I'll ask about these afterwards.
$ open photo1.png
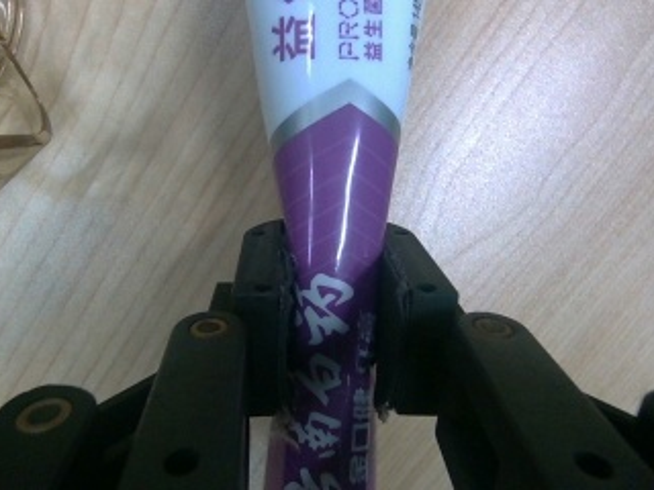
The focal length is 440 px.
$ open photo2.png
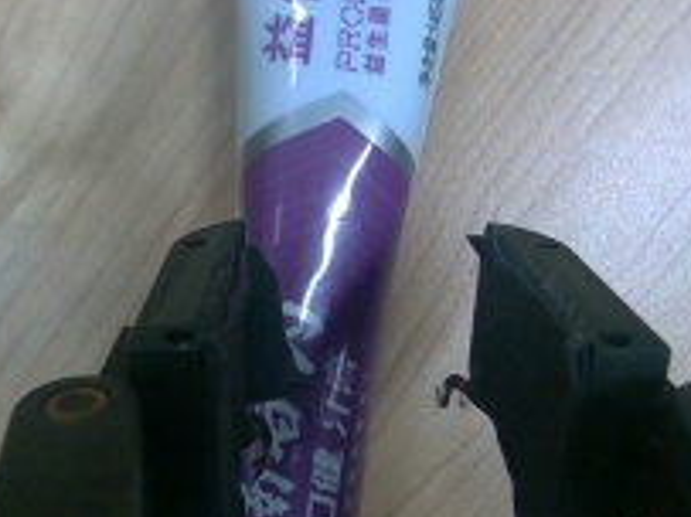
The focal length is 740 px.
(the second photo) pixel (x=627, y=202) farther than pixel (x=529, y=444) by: 56 mm.
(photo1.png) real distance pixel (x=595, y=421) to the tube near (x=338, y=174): 53 mm.
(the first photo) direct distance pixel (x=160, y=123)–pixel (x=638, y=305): 141 mm.
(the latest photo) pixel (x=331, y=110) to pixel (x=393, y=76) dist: 12 mm.
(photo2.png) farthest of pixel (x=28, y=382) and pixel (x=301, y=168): Pixel (x=28, y=382).
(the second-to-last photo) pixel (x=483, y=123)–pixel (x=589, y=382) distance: 81 mm.
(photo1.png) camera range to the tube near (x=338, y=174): 83 mm.
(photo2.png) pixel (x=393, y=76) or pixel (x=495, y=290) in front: Pixel (x=495, y=290).
